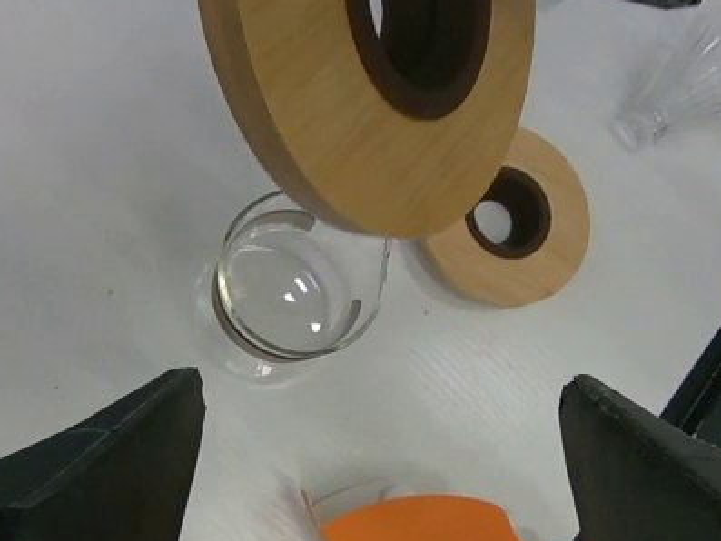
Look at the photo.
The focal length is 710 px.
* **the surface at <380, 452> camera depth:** 42.8 cm
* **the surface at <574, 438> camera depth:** 13.4 cm
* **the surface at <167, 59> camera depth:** 44.0 cm
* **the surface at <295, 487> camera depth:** 41.0 cm
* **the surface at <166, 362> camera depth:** 40.5 cm
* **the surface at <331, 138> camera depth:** 15.3 cm
